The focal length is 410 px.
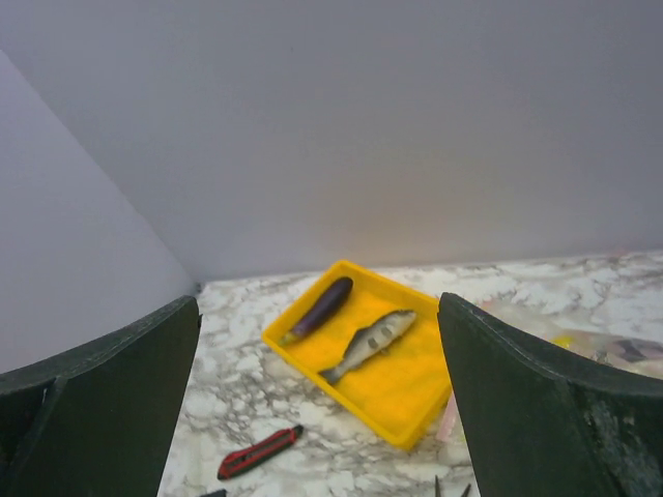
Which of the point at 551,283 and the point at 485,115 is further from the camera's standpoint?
the point at 551,283

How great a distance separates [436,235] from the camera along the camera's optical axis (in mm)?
832

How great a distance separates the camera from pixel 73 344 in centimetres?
85.2

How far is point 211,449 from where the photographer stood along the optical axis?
2.391 ft

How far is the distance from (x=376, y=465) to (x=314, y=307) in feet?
1.110

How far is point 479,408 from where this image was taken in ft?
0.353

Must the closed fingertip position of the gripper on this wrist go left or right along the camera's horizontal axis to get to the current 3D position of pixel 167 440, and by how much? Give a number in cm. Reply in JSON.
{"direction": "left", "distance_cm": 4.3}

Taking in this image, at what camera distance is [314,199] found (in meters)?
0.854

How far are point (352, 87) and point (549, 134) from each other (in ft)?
1.053

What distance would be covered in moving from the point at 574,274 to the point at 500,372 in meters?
0.754

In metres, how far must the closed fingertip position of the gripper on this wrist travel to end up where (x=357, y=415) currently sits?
0.522

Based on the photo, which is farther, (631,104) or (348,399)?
(348,399)

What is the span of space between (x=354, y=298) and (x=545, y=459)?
2.665 feet

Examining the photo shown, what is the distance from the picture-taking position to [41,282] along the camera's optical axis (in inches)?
31.93

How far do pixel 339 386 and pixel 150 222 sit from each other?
661 mm

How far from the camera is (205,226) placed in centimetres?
100.4

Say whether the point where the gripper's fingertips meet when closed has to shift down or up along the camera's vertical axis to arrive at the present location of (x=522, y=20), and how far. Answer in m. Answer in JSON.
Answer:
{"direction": "up", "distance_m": 0.329}

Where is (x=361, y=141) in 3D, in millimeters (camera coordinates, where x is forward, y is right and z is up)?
(731, 48, 197)

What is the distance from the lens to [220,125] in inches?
31.01

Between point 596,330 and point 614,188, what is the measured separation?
236 millimetres

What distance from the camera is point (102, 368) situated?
0.086 m

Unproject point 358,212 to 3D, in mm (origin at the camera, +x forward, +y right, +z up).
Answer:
(846, 51, 79)

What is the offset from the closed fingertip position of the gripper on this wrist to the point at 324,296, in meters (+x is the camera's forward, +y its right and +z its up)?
(0.712, -0.014, -0.077)

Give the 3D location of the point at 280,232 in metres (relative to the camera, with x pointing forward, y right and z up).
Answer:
(0.948, -0.126, 0.042)

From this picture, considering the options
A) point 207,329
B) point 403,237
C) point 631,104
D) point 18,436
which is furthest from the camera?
point 207,329

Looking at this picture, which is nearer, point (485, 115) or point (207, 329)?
point (485, 115)

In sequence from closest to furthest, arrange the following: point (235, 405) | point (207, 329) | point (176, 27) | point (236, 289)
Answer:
point (176, 27), point (235, 405), point (207, 329), point (236, 289)
